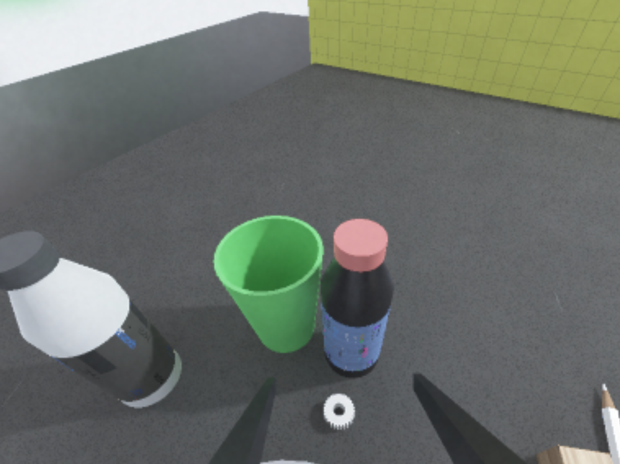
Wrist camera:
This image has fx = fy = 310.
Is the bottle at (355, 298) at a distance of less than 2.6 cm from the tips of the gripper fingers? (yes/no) No.
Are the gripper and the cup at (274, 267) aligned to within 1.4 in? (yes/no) No.
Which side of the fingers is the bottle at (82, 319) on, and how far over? Left 14.5 cm.
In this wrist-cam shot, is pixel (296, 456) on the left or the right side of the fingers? Left.
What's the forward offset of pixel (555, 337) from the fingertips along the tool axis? 15.1 cm.
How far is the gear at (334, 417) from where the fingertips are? 12.9 cm.
